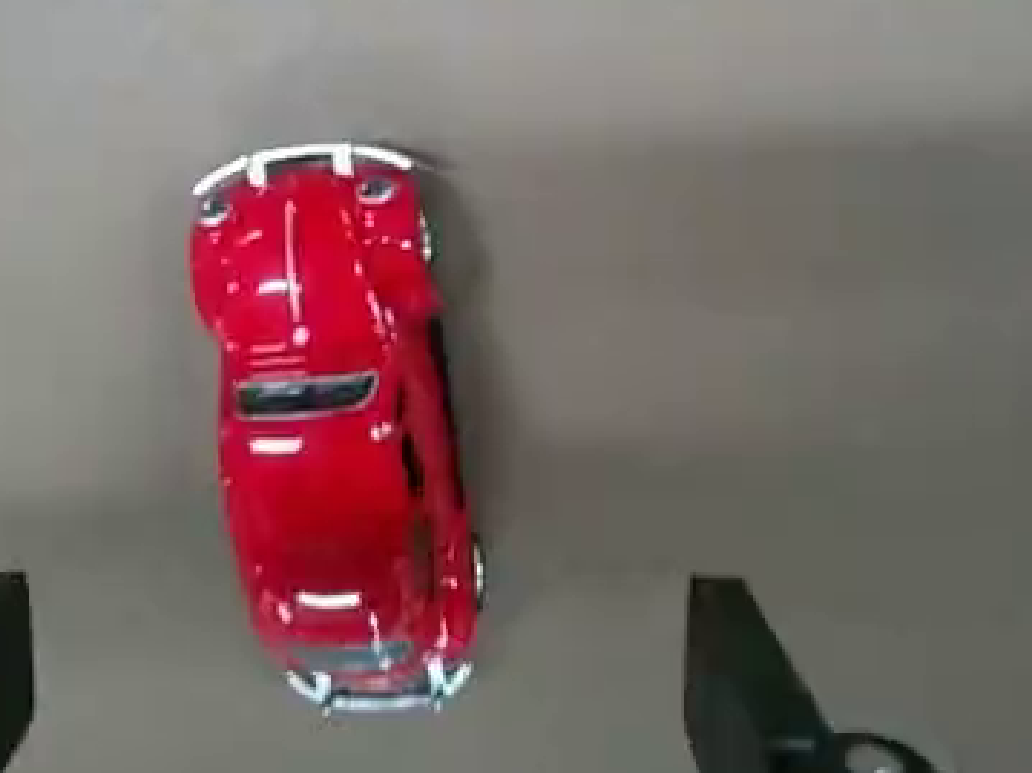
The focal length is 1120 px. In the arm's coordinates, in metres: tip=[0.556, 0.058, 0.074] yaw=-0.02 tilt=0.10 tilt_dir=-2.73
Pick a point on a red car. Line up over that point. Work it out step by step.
Red car: at (357, 553)
Spot straight below the gripper: (403, 480)
Error right in the picture: about -0.008 m
Error up in the picture: about -0.013 m
Picture right, in the arm's axes = (cos(yaw), sin(yaw)) = (cos(-0.02), sin(-0.02)) = (1.000, -0.020)
Picture up, in the arm's axes = (-sin(yaw), cos(yaw)) = (0.020, 1.000)
Move = error right * picture right + error up * picture up = -0.008 * (1.000, -0.020) + (-0.013) * (0.020, 1.000) = (-0.008, -0.013) m
Target = tip + move = (0.556, 0.058) + (-0.008, -0.013) = (0.548, 0.045) m
Length of the move = sqrt((-0.008)^2 + (-0.013)^2) = 0.015 m
Already lined up (within 0.02 m)? 0.015 < 0.02, so yes
